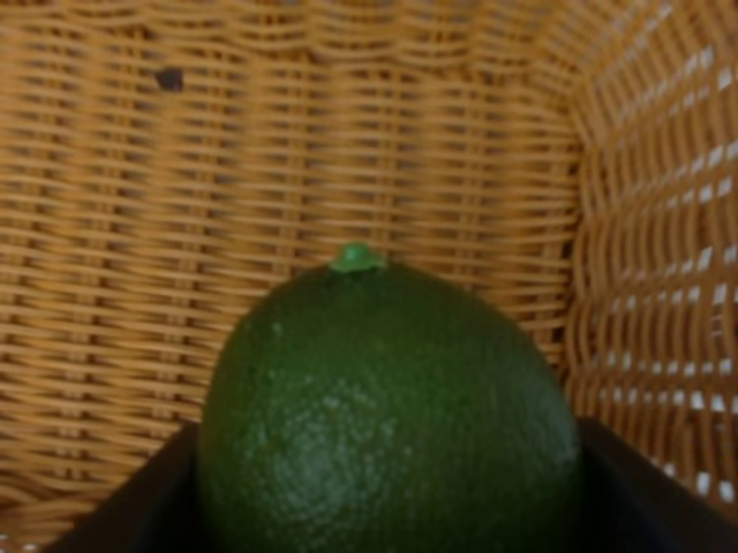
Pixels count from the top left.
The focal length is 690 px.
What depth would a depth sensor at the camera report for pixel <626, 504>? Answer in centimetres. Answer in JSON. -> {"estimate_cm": 9.7}
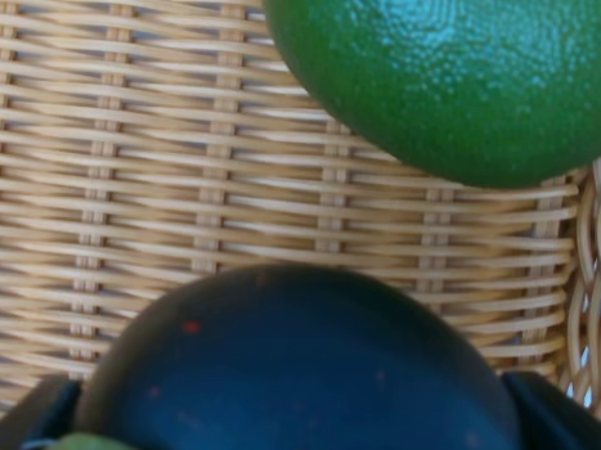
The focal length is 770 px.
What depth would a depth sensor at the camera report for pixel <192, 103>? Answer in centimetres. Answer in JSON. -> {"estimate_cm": 19.3}
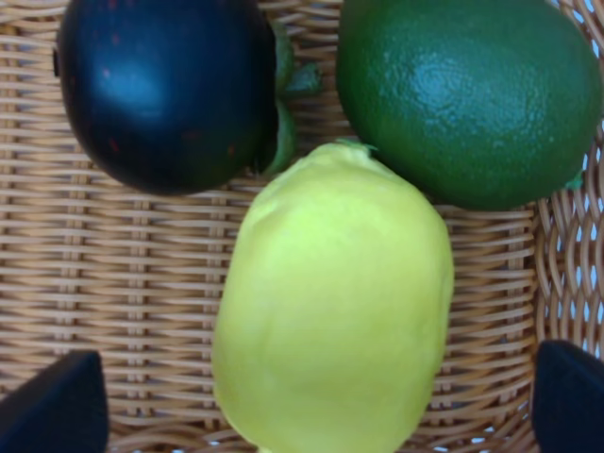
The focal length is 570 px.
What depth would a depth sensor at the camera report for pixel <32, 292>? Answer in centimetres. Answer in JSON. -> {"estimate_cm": 20.2}
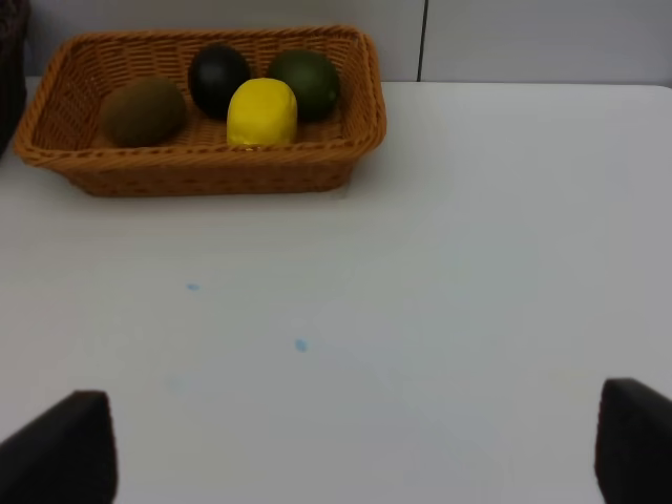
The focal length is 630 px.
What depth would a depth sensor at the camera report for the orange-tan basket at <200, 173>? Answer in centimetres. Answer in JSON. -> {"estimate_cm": 50.6}
